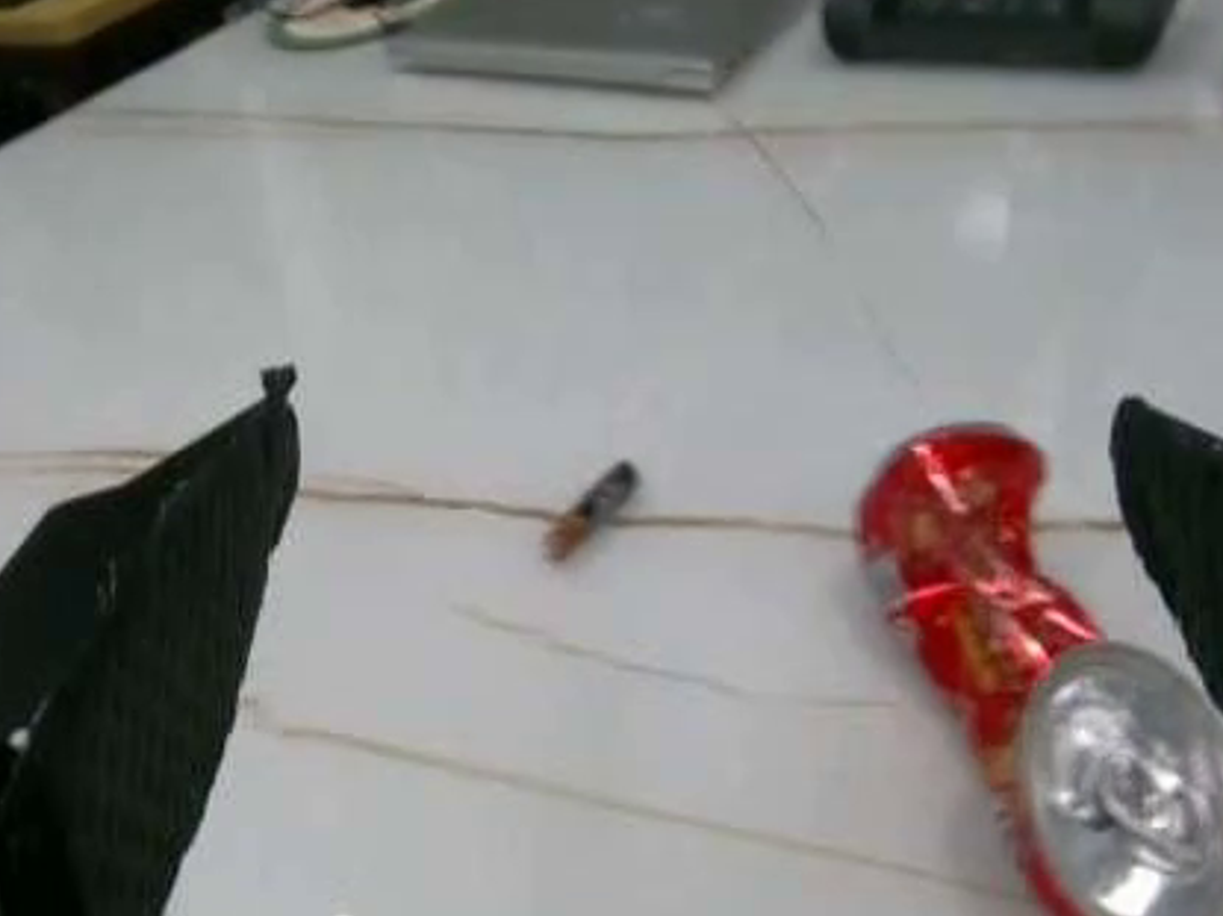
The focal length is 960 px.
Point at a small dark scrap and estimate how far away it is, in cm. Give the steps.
Location: (590, 511)
Edge pixels: (548, 552), (635, 472)
Apparent size = sqrt((635 - 548)**2 + (552 - 472)**2) = 118 px
Real size ~ 4.2 cm
Distance = focal length * real size / apparent size = 960 * 4.2 / 118 = 34.2 cm
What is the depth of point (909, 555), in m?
0.291
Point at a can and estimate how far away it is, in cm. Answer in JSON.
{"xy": [1044, 684], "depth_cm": 23.3}
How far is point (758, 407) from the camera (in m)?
0.400
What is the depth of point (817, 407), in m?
0.392
